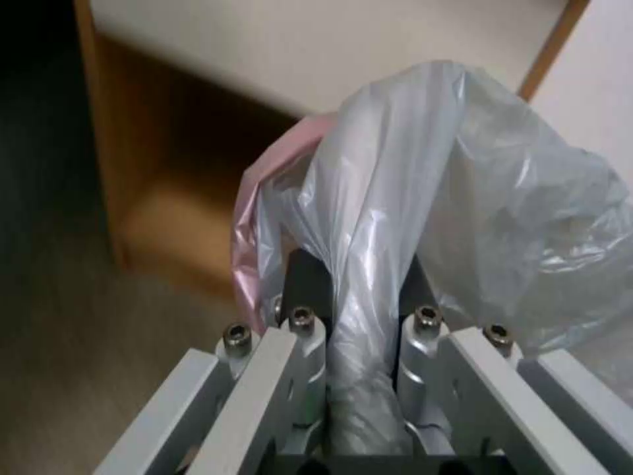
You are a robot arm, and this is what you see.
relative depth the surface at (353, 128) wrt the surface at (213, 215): -14.5 inches.
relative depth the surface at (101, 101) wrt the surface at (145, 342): -4.3 inches.
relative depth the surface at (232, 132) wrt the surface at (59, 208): 4.9 inches.
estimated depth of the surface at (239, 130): 23.9 inches.
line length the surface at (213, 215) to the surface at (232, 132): 6.5 inches.
